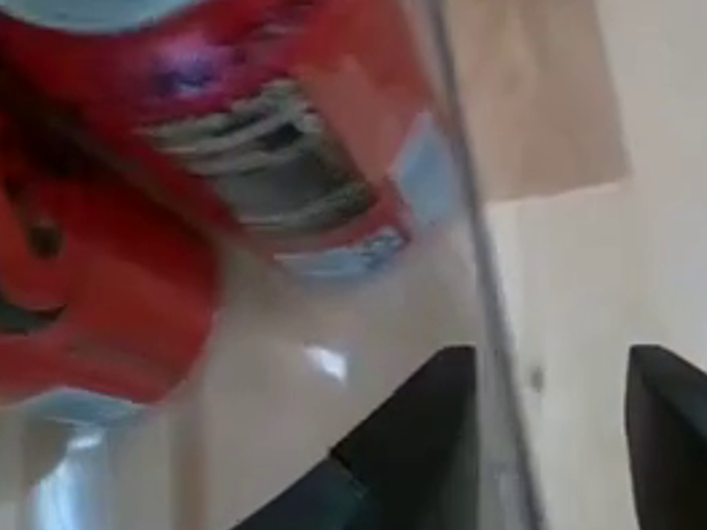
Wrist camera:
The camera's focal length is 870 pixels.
### Tell me the distance from the viewpoint to pixel column 651, row 246. (in m) Just the number.
0.221

### How far off is pixel column 278, row 273 from whoever took this picture? (in m) Just the number.
0.249

### Which sits in front relative to the camera, pixel column 162, row 240 or pixel column 673, row 447?
pixel column 673, row 447

### how far pixel column 278, row 273 from pixel column 162, row 240
(in m) Just the number.
0.038

### What's the camera depth reading for pixel column 541, row 95? (in m) Just the number.
0.241

### How far is pixel column 673, row 447 away from pixel column 461, row 523? (in m) Just the number.
0.022

### How much further away from here is pixel column 154, row 353 than pixel column 461, row 523? (in m) Just the number.
0.140

